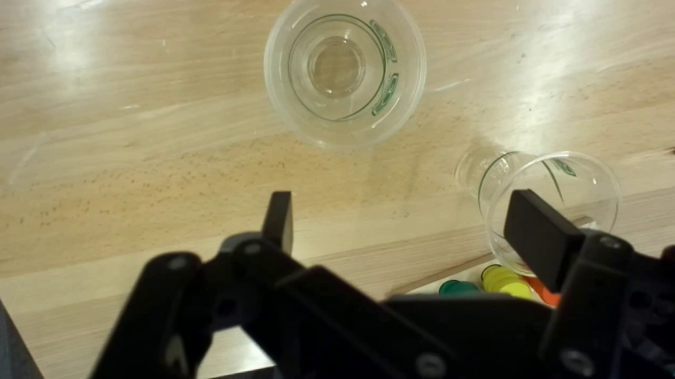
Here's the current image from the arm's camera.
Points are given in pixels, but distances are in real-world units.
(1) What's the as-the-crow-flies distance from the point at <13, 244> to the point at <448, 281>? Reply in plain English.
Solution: The real-world distance between the point at <13, 244> and the point at <448, 281> is approximately 0.428 m.
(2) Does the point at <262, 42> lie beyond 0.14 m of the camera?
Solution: yes
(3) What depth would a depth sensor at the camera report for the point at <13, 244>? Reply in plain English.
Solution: The point at <13, 244> is at a depth of 0.377 m.
